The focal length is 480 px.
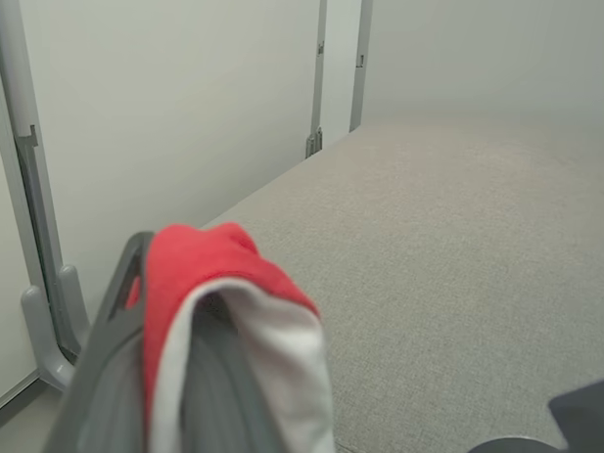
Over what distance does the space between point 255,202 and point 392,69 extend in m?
0.832

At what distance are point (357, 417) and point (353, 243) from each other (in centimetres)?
25.8

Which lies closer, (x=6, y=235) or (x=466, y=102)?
(x=6, y=235)

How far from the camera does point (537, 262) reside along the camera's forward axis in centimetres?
63.7

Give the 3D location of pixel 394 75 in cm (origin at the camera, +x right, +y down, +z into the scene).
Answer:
(25.4, -43.1, 145.9)

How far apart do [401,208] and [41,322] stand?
608 mm

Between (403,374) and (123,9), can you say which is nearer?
(403,374)

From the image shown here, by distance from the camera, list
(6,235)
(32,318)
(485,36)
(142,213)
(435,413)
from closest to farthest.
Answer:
(435,413) → (6,235) → (32,318) → (142,213) → (485,36)

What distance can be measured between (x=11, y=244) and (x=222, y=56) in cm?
63.9

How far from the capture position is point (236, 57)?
1114 millimetres

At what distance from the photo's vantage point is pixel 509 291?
0.579 metres

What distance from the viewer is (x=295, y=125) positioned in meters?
1.512

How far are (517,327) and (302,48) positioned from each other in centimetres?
110.4

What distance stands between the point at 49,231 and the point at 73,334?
0.214 m

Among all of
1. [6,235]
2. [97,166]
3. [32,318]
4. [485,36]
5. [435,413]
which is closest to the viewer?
[435,413]

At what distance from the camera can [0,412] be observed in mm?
764

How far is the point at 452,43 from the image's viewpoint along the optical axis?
135.7 centimetres

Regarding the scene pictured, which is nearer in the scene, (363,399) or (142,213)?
(363,399)

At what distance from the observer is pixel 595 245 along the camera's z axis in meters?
0.697

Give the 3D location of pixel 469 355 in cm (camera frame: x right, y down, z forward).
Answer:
(14.6, 11.7, 48.4)

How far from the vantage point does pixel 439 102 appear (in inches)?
56.66

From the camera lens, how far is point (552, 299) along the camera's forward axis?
575 mm

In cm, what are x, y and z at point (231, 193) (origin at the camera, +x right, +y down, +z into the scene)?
(-18.2, -8.7, 126.1)
